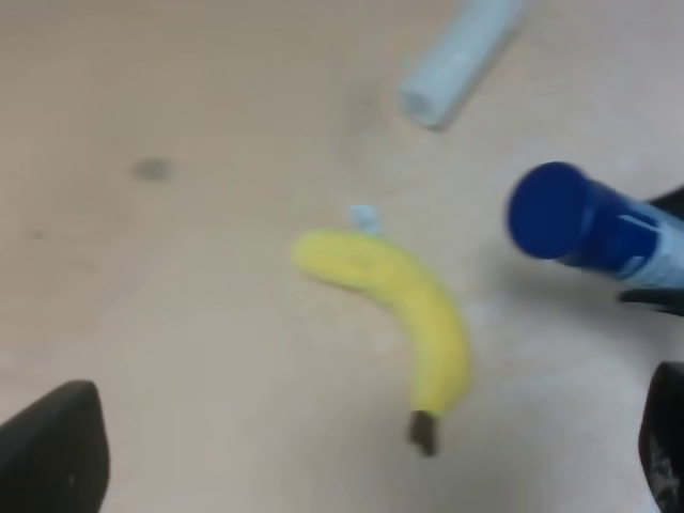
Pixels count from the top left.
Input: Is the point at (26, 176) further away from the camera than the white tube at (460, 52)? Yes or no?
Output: no
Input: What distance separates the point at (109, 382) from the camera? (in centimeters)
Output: It's 44.7 centimeters away.
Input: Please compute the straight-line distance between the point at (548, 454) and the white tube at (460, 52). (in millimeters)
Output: It comes to 351 millimeters.
